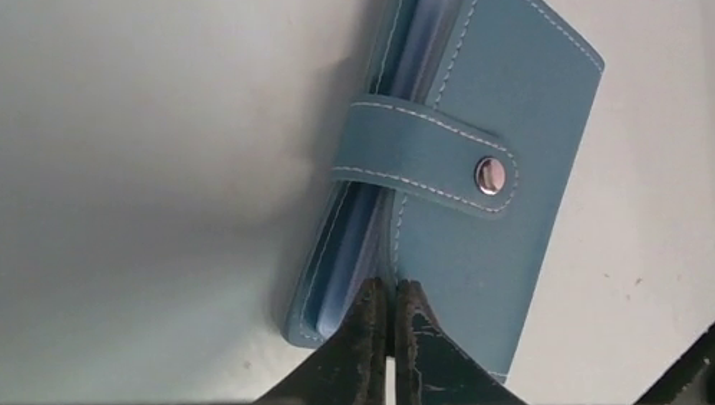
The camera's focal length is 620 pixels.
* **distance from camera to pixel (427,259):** 16 centimeters
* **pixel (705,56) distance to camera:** 27 centimeters
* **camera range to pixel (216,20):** 14 centimeters
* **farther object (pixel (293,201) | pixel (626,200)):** Pixel (626,200)
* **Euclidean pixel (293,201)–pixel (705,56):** 21 centimeters
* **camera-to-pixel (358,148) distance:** 15 centimeters
